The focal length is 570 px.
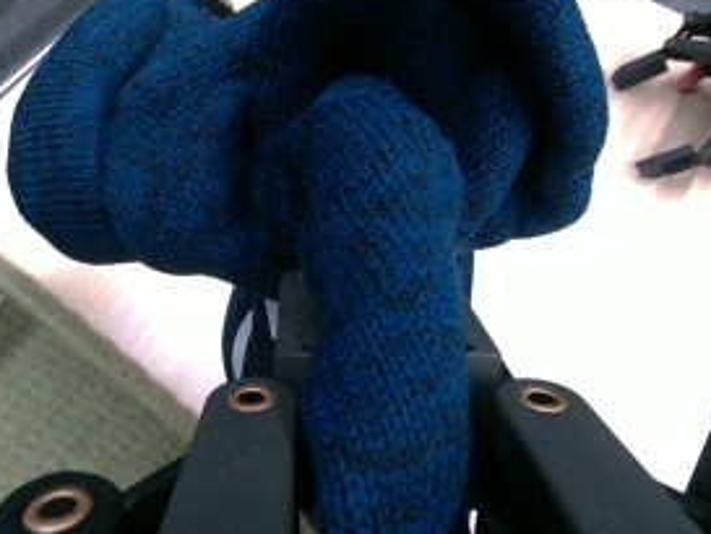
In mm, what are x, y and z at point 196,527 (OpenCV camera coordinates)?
(-15, 25, 53)

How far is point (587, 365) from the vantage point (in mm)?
417

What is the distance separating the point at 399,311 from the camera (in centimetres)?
7.3

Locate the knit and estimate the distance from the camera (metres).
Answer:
(373, 157), 0.074 metres

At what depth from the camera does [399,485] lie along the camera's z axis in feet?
0.217

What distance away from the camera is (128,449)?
0.362 meters

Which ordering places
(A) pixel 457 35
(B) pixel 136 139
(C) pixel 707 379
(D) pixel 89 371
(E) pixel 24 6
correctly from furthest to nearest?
(E) pixel 24 6 > (C) pixel 707 379 > (D) pixel 89 371 > (B) pixel 136 139 > (A) pixel 457 35

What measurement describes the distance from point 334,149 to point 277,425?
0.037 metres

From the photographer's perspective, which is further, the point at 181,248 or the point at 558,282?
the point at 558,282

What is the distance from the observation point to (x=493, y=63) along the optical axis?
10.4 cm

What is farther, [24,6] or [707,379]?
[24,6]

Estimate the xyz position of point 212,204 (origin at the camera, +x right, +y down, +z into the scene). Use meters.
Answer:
(-0.027, -0.012, 0.106)

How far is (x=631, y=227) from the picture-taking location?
1.515ft

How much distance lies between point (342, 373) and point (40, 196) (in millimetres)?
81

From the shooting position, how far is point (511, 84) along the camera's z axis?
0.345 feet

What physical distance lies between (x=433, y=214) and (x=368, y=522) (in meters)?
0.038

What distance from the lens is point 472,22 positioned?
0.095m

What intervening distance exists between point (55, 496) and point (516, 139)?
0.090 metres
